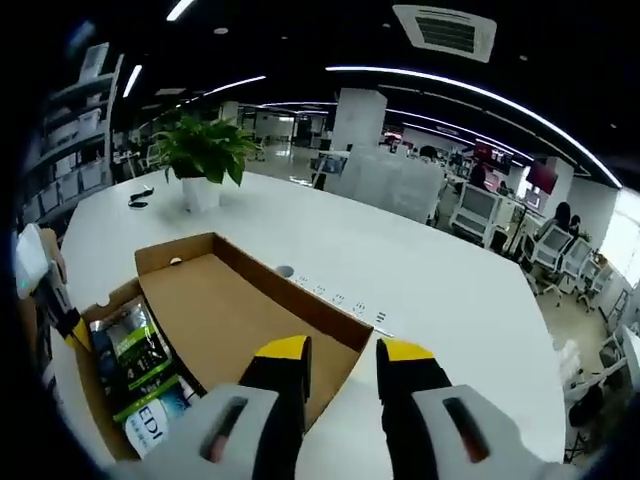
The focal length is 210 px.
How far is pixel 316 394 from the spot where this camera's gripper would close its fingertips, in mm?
98

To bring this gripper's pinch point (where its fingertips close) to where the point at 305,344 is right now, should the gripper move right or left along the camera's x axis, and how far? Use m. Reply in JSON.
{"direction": "left", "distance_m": 0.026}

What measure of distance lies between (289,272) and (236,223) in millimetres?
273

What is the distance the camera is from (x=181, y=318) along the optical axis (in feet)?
0.598

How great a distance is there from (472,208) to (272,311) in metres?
2.487

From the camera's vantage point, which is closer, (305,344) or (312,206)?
(305,344)

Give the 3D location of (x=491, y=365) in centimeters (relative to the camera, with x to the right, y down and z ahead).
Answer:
(29.3, 22.8, 26.2)

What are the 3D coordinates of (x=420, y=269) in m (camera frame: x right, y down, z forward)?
(0.222, 0.067, 0.517)

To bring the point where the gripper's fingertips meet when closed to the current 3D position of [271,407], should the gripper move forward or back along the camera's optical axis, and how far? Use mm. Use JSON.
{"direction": "back", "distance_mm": 79}

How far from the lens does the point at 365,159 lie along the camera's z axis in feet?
3.085

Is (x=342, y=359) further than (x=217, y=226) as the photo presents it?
No

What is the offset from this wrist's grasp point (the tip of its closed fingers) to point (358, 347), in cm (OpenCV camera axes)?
(1.6, 6.6, 9.7)

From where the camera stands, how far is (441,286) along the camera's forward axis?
466mm

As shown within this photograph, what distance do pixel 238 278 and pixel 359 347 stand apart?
0.199m

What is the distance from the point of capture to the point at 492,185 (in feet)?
7.550

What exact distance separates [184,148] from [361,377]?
0.699 meters

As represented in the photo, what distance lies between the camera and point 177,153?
17.18 inches

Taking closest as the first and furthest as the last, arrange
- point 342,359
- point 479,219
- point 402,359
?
1. point 402,359
2. point 342,359
3. point 479,219

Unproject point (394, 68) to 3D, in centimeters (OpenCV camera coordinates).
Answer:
(96.9, -288.9, 245.2)

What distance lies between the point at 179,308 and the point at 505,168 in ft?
11.106

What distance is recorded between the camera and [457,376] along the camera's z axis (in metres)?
0.251

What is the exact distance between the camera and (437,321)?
36.3 cm

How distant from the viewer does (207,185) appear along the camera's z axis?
57.2cm

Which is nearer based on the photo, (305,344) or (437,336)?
(305,344)

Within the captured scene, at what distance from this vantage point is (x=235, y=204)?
698mm

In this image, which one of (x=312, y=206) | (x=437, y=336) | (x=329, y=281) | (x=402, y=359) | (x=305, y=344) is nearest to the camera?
(x=402, y=359)

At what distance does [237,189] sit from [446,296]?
2.921 ft
